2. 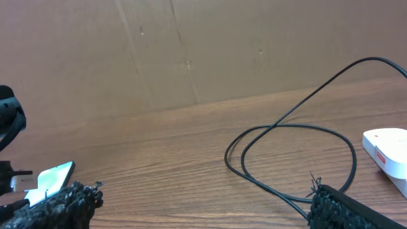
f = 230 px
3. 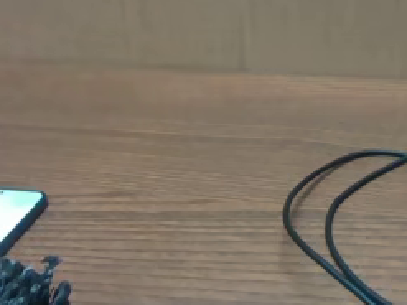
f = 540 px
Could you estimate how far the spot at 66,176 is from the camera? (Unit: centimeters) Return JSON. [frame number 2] {"result_cm": 46}
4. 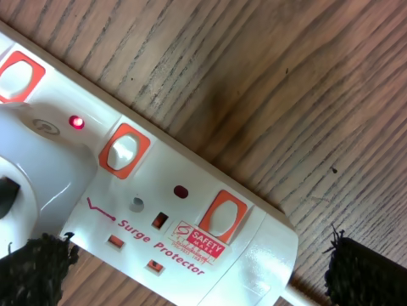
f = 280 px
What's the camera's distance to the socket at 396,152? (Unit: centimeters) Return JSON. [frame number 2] {"result_cm": 26}
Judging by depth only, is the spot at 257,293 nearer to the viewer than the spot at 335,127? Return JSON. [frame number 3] {"result": true}
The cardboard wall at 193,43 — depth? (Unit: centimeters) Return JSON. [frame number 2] {"result_cm": 57}
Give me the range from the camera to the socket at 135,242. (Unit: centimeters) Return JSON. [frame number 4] {"result_cm": 13}
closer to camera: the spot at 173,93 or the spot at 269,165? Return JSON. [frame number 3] {"result": "spot at 269,165"}
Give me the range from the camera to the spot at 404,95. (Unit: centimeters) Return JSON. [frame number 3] {"result_cm": 56}
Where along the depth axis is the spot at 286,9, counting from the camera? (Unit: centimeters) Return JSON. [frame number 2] {"result_cm": 50}
